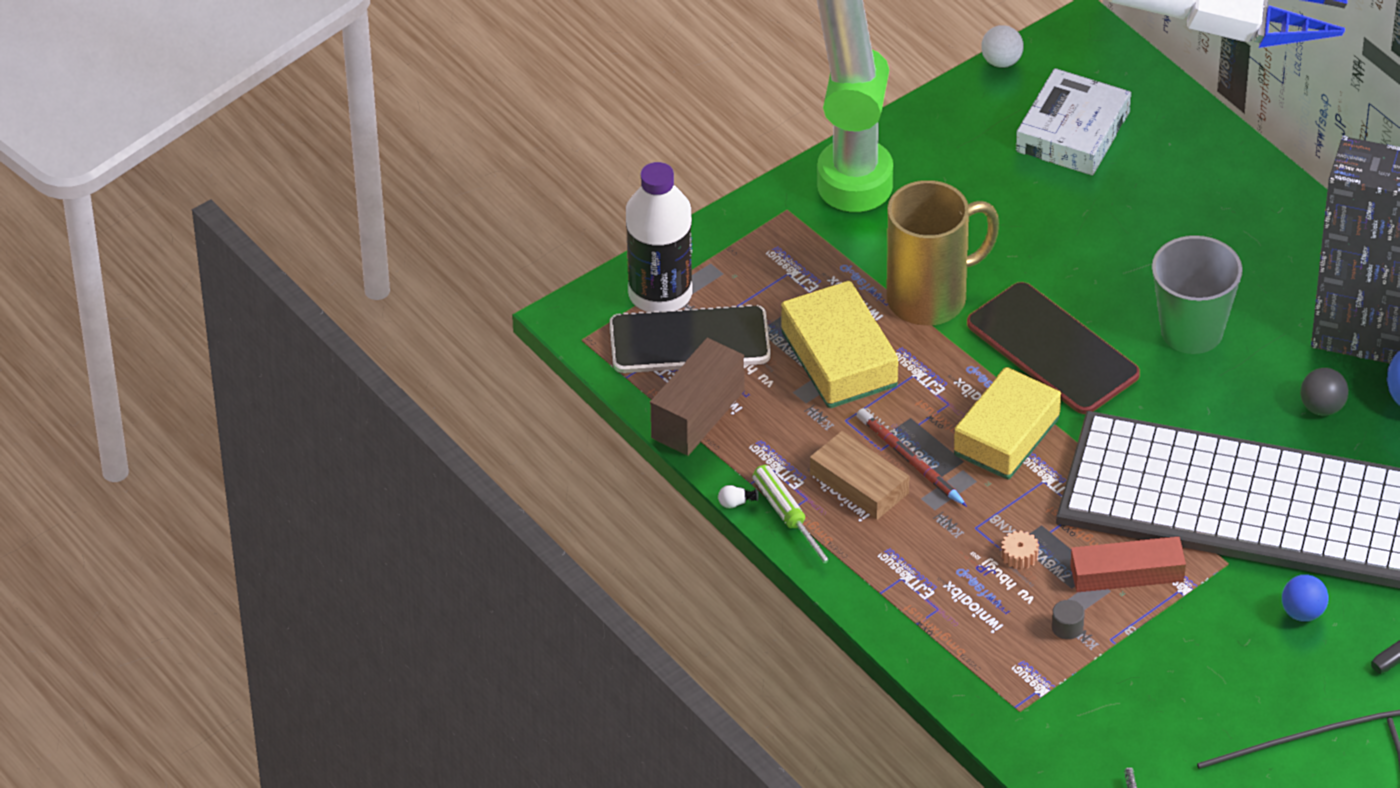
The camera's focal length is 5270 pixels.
Checking: how far is the sponge at (839, 344) from my camera right now, in m?
=> Roughly 4.76m.
farther from camera: the spot at (495, 171) than the cup at (1195, 291)? Yes or no?
=> Yes.
The spot at (796, 26) or the ball at (1304, 598), farther from camera?
=> It would be the spot at (796, 26).
So how far away from us is the spot at (1084, 423) in this picture, in m?
=> The spot at (1084, 423) sits about 4.72m away.
What's the depth of the spot at (639, 199) in this frame, in m?
=> It's roughly 4.76m from the lens.
How far is the gear at (1019, 550) from me, looking through this camera, in m?
=> 4.62m from the camera.
Depth estimate for the spot at (510, 683), please. [m]
=> The camera is 4.39m from the spot at (510, 683).
